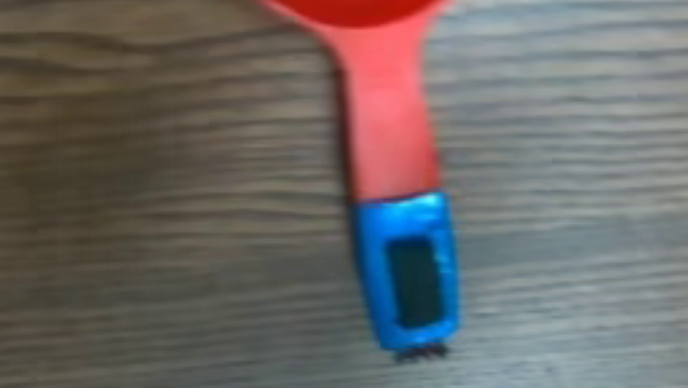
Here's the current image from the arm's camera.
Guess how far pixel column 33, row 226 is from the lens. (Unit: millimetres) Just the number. 230
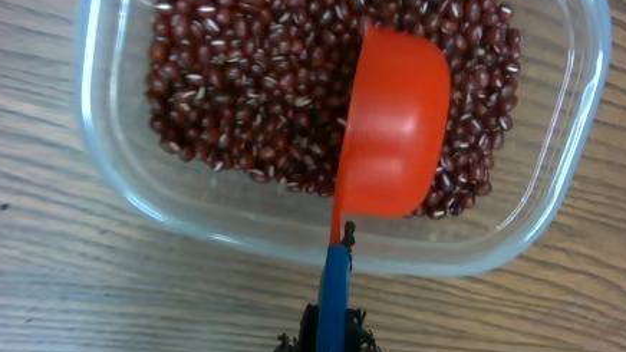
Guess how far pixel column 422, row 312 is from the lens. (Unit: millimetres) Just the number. 244
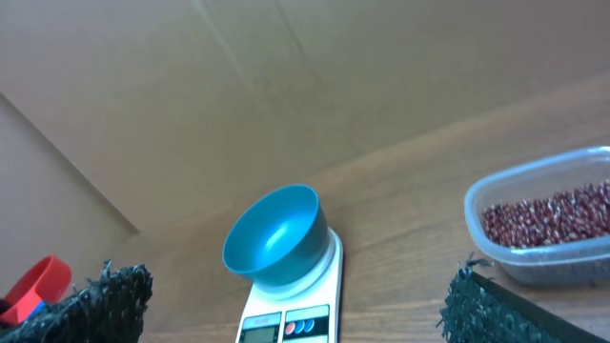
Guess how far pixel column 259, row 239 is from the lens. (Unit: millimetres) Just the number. 521
